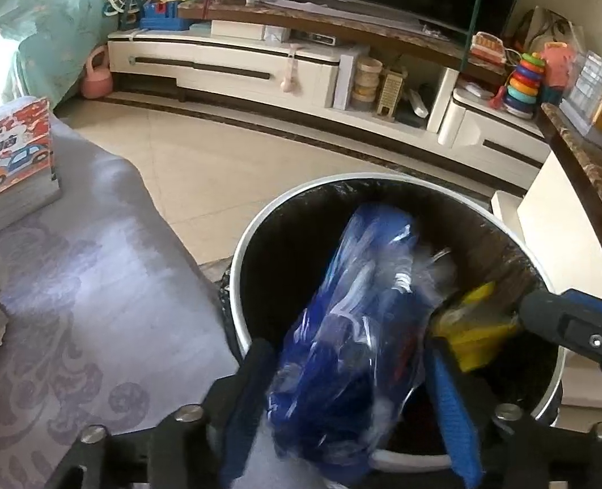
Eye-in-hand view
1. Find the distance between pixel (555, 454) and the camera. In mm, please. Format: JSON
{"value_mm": 52}
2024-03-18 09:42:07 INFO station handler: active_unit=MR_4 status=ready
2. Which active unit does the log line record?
MR_4
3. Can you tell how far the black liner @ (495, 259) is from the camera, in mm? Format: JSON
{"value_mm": 227}
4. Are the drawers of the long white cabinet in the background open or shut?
They are shut.
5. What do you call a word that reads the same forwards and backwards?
A palindrome
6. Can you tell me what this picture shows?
A dark gripper holds a shiny blue plastic wrapper over a lined trash bin, with a cloth-covered surface on the left and a low white cabinet behind.
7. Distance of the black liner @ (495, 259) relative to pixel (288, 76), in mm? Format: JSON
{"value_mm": 1114}
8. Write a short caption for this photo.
Gripper dropping a wrapper into a bin
